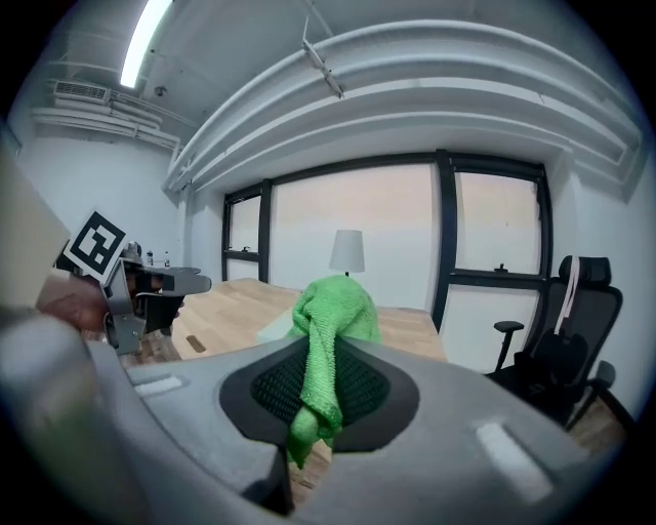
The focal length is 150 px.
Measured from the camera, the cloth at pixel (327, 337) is 0.093 m away.
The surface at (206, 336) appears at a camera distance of 0.402 m.
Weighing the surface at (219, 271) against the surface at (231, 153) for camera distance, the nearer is the surface at (231, 153).
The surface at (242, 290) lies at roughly 0.915 m from the camera.
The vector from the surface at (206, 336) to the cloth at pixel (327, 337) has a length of 0.532 m.
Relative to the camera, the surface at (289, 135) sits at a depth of 1.042 m.
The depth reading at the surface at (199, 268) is 1.994 m.
